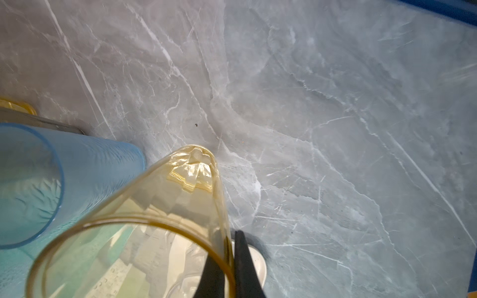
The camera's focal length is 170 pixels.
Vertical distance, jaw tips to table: 16.8 centimetres
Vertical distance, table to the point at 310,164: 0.0 centimetres
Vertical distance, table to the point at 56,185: 13.8 centimetres
